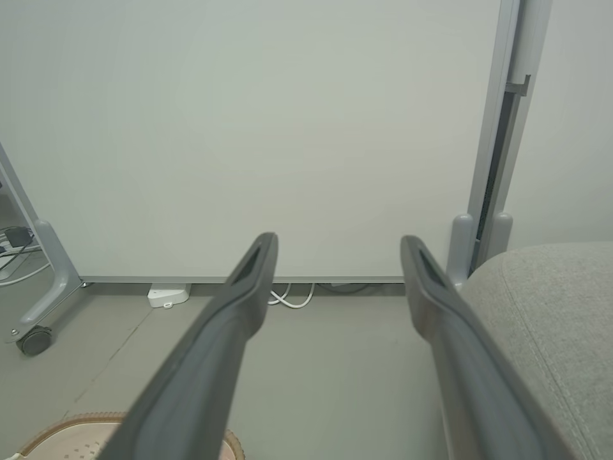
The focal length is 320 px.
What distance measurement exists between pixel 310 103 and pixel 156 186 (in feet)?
1.20

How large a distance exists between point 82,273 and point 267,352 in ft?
1.78

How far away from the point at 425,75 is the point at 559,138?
27.4cm

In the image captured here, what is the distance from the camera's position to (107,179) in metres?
0.69

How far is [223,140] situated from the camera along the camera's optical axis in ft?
2.00

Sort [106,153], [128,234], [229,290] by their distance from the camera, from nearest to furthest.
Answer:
1. [229,290]
2. [106,153]
3. [128,234]

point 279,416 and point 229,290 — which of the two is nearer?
point 229,290

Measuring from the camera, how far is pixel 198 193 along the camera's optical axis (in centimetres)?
67.5

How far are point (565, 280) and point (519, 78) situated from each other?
38.1cm

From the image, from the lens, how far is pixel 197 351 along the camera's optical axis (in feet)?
0.22

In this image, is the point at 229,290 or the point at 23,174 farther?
the point at 23,174

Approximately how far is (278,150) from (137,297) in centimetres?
58.7

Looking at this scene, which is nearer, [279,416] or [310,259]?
[279,416]

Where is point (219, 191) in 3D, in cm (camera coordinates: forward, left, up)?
(66.5, 17.8, 8.0)

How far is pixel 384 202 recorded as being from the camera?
622 millimetres

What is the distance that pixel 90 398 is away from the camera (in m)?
0.63

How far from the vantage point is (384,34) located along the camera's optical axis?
476 millimetres

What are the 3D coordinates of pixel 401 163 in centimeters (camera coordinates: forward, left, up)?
(57.6, -18.0, 12.7)

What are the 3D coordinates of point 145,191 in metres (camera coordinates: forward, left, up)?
(0.692, 0.339, 0.080)

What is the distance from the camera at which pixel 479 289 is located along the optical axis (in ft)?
1.10

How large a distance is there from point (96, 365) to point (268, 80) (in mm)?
678

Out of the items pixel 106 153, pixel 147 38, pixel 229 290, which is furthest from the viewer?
pixel 106 153

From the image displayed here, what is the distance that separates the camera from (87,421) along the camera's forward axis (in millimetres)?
425
